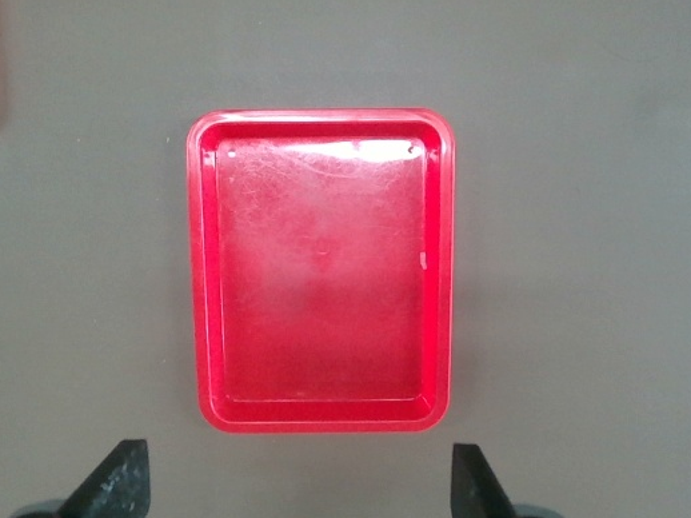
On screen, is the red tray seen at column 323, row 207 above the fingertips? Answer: Yes.
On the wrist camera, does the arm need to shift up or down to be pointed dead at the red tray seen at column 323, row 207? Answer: Up.
